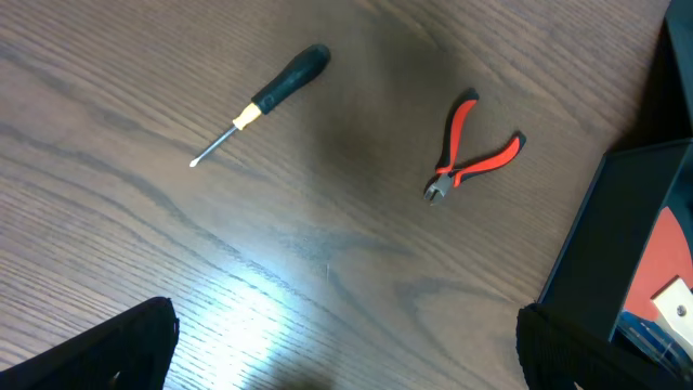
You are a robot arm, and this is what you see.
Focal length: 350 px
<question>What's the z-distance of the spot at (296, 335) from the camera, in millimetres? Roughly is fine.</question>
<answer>302 mm</answer>
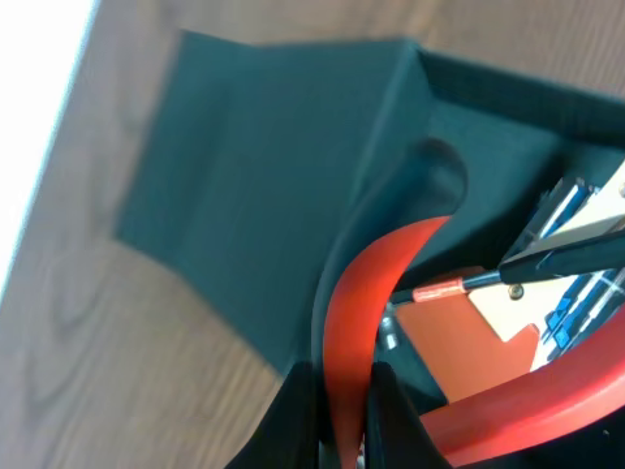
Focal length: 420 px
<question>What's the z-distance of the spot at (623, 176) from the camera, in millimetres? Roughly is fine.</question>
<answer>185 mm</answer>
